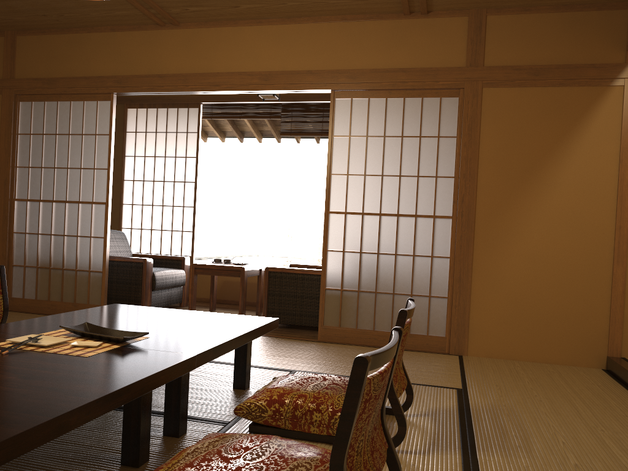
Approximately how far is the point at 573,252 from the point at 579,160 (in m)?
0.64

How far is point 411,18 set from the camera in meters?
4.02

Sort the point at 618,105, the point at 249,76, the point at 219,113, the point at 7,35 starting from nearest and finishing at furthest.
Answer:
the point at 618,105
the point at 249,76
the point at 7,35
the point at 219,113

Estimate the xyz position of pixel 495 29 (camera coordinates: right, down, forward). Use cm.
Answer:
(130, -155, 389)

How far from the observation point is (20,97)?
16.0 ft

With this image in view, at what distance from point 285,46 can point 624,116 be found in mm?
2488

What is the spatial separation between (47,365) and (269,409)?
842 millimetres

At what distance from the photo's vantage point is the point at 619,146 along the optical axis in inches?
146

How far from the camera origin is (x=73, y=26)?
4.67 meters

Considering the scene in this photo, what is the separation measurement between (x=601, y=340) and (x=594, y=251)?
62 cm

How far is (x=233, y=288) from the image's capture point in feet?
20.2

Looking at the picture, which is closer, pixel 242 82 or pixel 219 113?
pixel 242 82

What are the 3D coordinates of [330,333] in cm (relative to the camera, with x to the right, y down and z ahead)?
(13, 67, 419)

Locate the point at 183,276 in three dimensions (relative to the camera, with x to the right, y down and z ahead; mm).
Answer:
(-1342, 308, 5599)

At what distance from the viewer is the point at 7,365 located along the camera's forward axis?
5.49 ft

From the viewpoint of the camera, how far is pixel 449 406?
269 cm

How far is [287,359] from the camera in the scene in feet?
11.5

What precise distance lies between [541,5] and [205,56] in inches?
100

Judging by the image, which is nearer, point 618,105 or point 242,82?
point 618,105

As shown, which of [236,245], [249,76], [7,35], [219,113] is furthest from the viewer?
[236,245]

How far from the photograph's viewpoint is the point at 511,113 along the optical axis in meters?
3.86

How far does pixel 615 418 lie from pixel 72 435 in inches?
96.2
